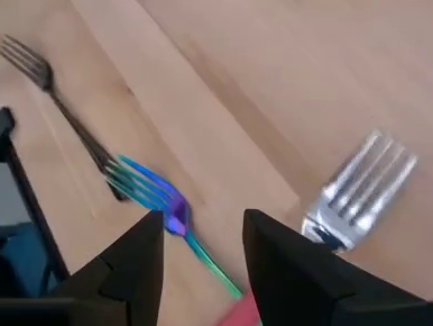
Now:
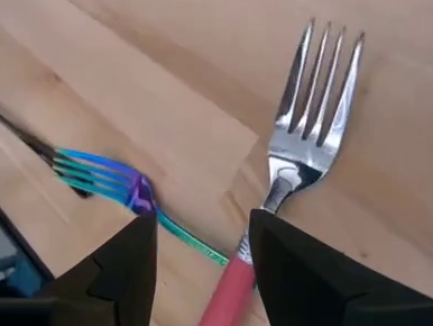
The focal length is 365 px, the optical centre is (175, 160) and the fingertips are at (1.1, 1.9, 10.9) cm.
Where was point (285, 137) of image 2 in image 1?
[324, 208]
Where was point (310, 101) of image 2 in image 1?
[355, 188]
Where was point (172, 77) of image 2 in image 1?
[236, 124]
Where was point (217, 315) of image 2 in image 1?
out of view
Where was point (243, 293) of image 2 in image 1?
out of view
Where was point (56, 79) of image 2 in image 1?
[128, 92]
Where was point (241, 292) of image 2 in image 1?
out of view
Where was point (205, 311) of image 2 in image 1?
out of view
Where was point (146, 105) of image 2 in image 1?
[205, 140]
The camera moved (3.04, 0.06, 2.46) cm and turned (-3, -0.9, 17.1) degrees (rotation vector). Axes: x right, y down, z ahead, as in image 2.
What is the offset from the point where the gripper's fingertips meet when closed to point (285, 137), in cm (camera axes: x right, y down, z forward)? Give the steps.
Same point in image 1: (324, 208)
Lens distortion: small
Corrected for the turn = (324, 208) rotated by (3, 0.9, -17.1) degrees = (335, 142)
Shift in x = 335 - 285 = 50 px
Pixels from centre = 335 - 175 = 160 px
Depth = (focal length · move right - pixels from centre · move ahead) / shift = (365 · 3.04 - 160 · 2.46) / 50 = (1109.6 - 393.6) / 50 = 716 / 50 = 14.3 cm
Right of the camera = (x - centre x) · depth / focal length = (285 - 175) · 14.3 / 365 = 4.3 cm
Down from the camera = (y - centre y) · depth / focal length = (137 - 160) · 14.3 / 365 = -0.9 cm
From the fingertips = (right, down, depth) - fingertips = (4.3, -0.9, 14.3) - (1.1, 1.9, 10.9) = (3.2, -2.8, 3.4) cm
If I closed now, would that point be between the fingertips? no
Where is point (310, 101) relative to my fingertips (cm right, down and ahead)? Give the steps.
Same point in image 1: (355, 188)
Lens distortion: small
Corrected for the turn = (355, 188) rotated by (3, 0.9, -17.1) degrees = (360, 114)
Shift in x = 360 - 310 = 50 px
Pixels from centre = 360 - 175 = 185 px
Depth = (focal length · move right - pixels from centre · move ahead) / shift = (365 · 3.04 - 185 · 2.46) / 50 = (1109.6 - 455.1) / 50 = 654.5 / 50 = 13.1 cm
Right of the camera = (x - centre x) · depth / focal length = (310 - 175) · 13.1 / 365 = 4.8 cm
Down from the camera = (y - centre y) · depth / focal length = (101 - 160) · 13.1 / 365 = -2.1 cm
From the fingertips = (right, down, depth) - fingertips = (4.8, -2.1, 13.1) - (1.1, 1.9, 10.9) = (3.7, -4.0, 2.2) cm
If I closed now, would that point be between the fingertips? no
